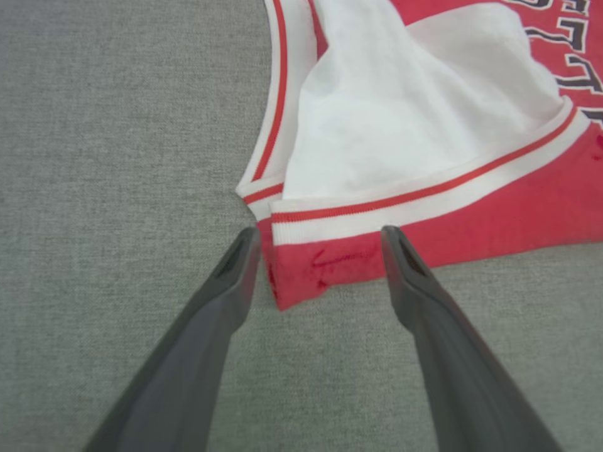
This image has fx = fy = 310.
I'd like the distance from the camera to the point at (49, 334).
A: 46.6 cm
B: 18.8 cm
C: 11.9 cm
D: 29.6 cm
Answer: C
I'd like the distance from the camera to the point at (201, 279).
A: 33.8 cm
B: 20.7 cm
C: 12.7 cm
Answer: C
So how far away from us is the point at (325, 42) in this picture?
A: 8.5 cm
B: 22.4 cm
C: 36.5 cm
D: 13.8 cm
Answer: D
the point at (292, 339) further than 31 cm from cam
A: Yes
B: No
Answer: B
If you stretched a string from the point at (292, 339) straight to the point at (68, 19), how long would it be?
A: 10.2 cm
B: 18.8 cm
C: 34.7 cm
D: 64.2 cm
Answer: B
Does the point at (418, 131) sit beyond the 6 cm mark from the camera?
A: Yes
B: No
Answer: A
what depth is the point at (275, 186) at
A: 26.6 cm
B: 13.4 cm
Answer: B
